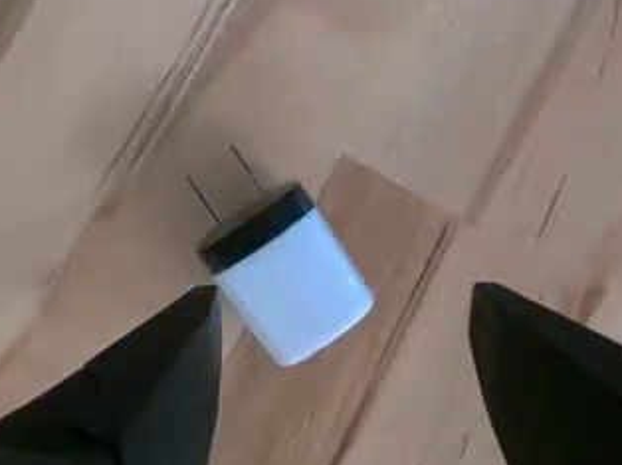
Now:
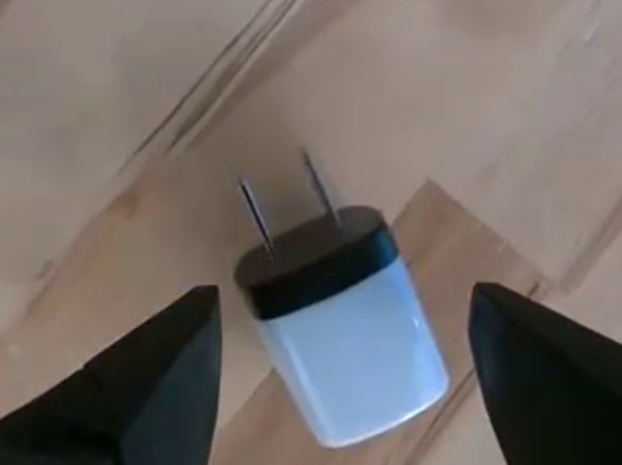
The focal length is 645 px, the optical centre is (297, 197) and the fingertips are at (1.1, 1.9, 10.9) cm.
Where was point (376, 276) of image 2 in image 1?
[297, 225]
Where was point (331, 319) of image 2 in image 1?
[268, 263]
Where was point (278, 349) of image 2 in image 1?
[232, 295]
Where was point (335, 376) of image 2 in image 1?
[280, 306]
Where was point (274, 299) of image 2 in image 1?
[220, 255]
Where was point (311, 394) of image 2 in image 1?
[262, 324]
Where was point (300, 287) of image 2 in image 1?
[238, 242]
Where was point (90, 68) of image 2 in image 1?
[58, 122]
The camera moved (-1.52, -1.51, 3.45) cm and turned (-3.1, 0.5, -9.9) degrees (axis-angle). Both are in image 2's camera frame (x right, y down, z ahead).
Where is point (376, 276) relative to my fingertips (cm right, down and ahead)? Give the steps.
In image 1: (297, 225)
Lens distortion: small
With the camera's turn undone = (297, 225) rotated by (3.1, -0.5, 9.9) degrees = (290, 189)
Disparity in y = 189 - 276 = -87 px
Pixels from centre = 189 - 197 = -8 px
Depth = (focal length * move down - pixels from centre * move ahead) / disparity = (645 * (-1.51) - (-8) * 3.45) / (-87) = (-973.95 - (-27.6)) / (-87) = -946.35 / (-87) = 10.9 cm
Right of the camera = (x - centre x) * depth / focal length = (376 - 297) * 10.9 / 645 = 1.3 cm
Down from the camera = (y - centre y) * depth / focal length = (276 - 197) * 10.9 / 645 = 1.3 cm
Offset = (right, down, depth) - fingertips = (1.3, 1.3, 10.9) - (1.1, 1.9, 10.9) = (0.2, -0.6, 0.0) cm
If I closed now, would that point be between the fingertips? yes
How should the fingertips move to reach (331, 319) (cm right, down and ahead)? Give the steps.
In image 1: (268, 263)
Lens distortion: small
With the camera's turn undone = (268, 263) rotated by (3.1, -0.5, 9.9) degrees = (255, 222)
Disparity in y = 222 - 319 = -97 px
Pixels from centre = 222 - 197 = 25 px
Depth = (focal length * move down - pixels from centre * move ahead) / disparity = (645 * (-1.51) - 25 * 3.45) / (-97) = (-973.95 - 86.25) / (-97) = -1060.2 / (-97) = 10.9 cm
Right of the camera = (x - centre x) * depth / focal length = (331 - 297) * 10.9 / 645 = 0.6 cm
Down from the camera = (y - centre y) * depth / focal length = (319 - 197) * 10.9 / 645 = 2.1 cm
Offset = (right, down, depth) - fingertips = (0.6, 2.1, 10.9) - (1.1, 1.9, 10.9) = (-0.5, 0.2, 0.0) cm
If I closed now, would that point be between the fingertips? yes
